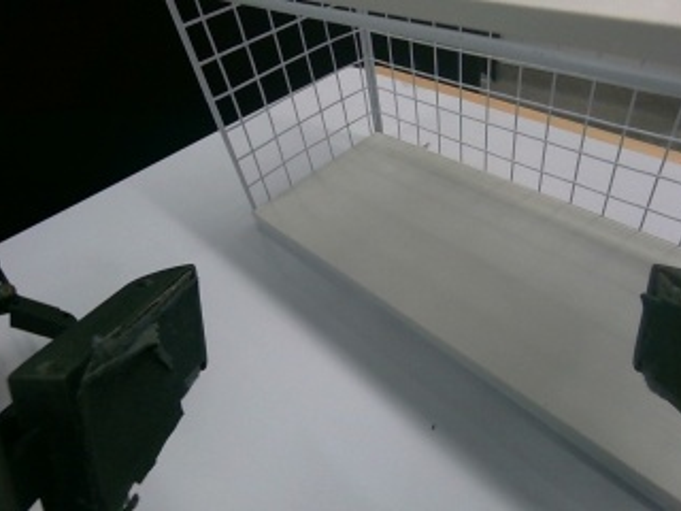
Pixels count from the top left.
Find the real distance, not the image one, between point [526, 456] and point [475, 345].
6.3 cm

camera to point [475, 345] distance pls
26.3 cm

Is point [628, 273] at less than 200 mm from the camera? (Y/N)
N

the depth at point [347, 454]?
25.2 cm

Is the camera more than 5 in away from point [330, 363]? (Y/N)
Y

